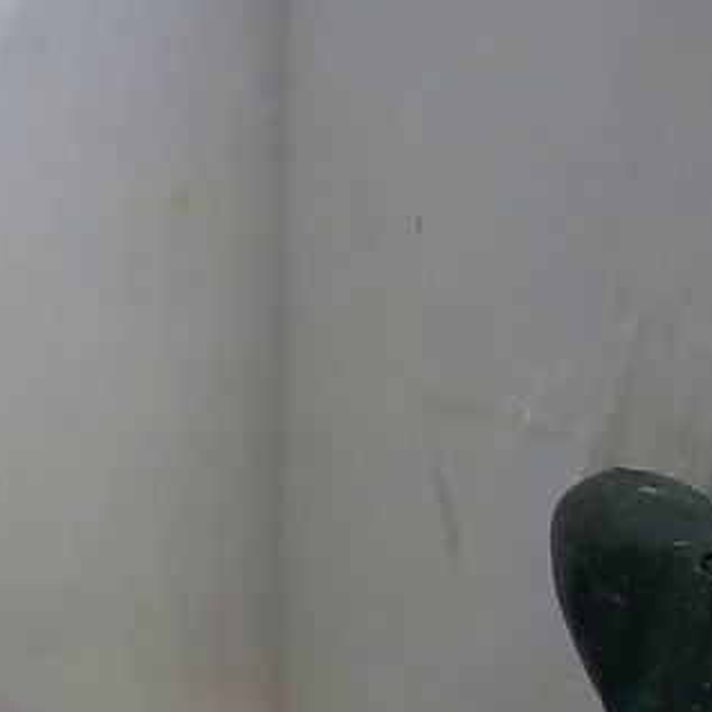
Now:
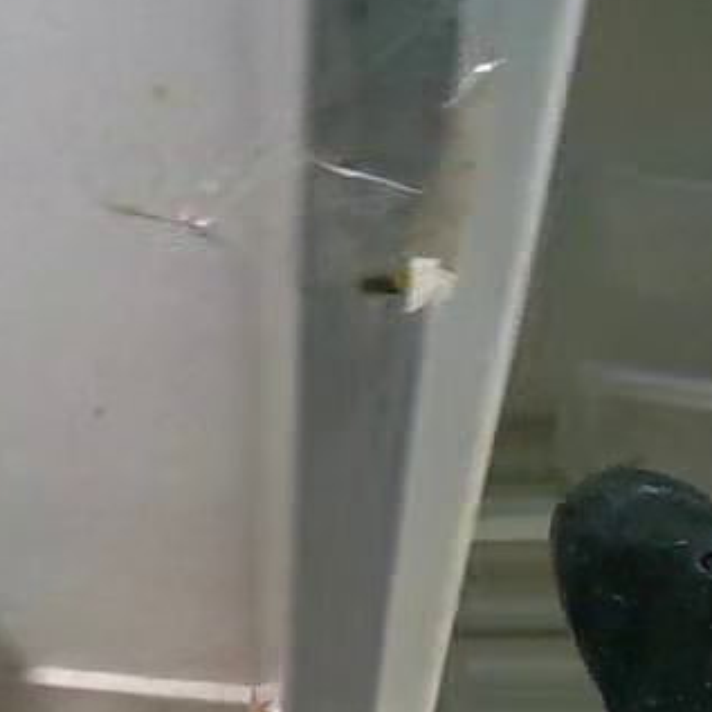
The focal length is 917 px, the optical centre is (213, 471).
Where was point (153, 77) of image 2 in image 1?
[176, 182]
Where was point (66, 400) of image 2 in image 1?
[78, 502]
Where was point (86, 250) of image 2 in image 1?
[103, 352]
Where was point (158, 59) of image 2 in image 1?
[181, 165]
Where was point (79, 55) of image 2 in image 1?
[101, 162]
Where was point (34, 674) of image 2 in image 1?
out of view
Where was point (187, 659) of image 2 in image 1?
out of view
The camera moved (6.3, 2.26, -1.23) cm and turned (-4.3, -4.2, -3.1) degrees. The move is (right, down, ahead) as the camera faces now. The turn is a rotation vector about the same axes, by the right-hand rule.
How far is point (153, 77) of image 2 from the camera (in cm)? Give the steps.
Match in image 1: (176, 182)
Lens distortion: small
Without the rotation = (176, 182) rotated by (4.3, 4.2, 3.1) degrees = (261, 104)
Shift in x = 261 - 153 = 108 px
Pixels from centre = 261 - 213 = 48 px
Depth = (focal length * move right - pixels from centre * move ahead) / shift = (917 * 6.3 - 48 * (-1.23)) / 108 = (5777.1 - (-59.04)) / 108 = 5836.14 / 108 = 54.0 cm
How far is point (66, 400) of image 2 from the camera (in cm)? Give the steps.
Match in image 1: (78, 502)
Lens distortion: small
Without the rotation = (78, 502) rotated by (4.3, 4.2, 3.1) degrees = (146, 428)
Shift in x = 146 - 66 = 80 px
Pixels from centre = 146 - 213 = -67 px
Depth = (focal length * move right - pixels from centre * move ahead) / shift = (917 * 6.3 - (-67) * (-1.23)) / 80 = (5777.1 - 82.41) / 80 = 5694.69 / 80 = 71.2 cm
